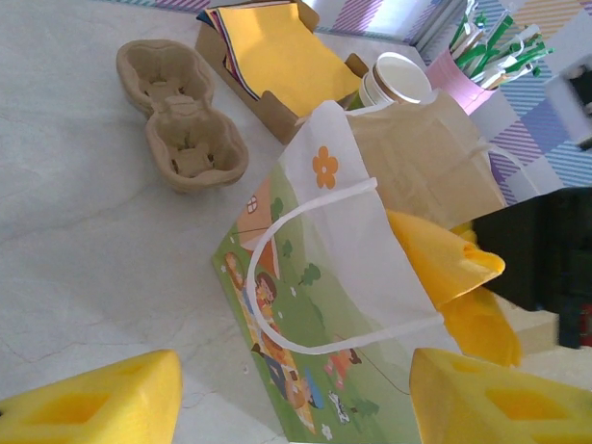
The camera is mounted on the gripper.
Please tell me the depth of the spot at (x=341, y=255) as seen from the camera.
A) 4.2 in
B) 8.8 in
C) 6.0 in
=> B
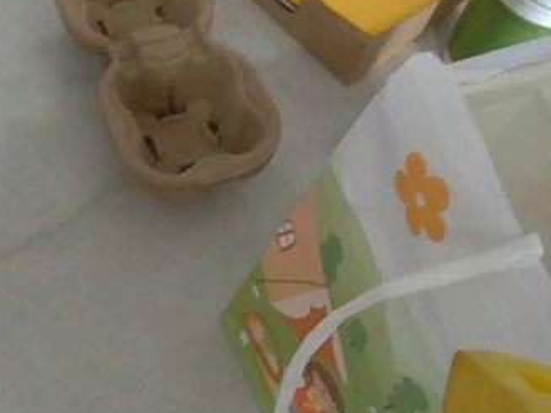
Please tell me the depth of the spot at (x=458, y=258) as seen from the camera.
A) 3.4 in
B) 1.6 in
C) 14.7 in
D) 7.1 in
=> D
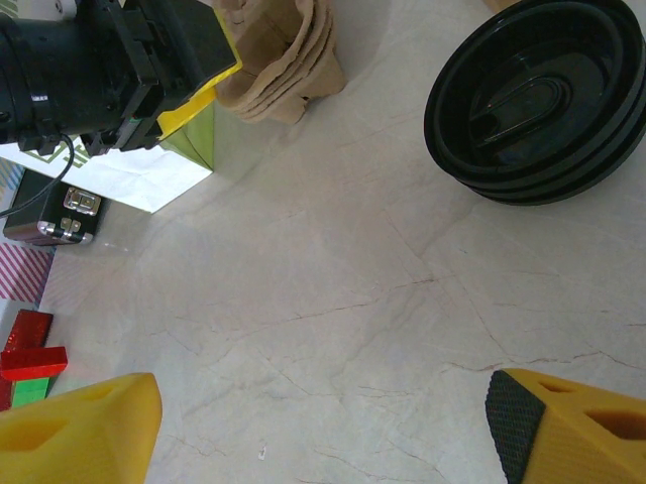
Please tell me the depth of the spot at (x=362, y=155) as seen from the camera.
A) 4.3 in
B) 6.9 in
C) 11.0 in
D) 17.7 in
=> C
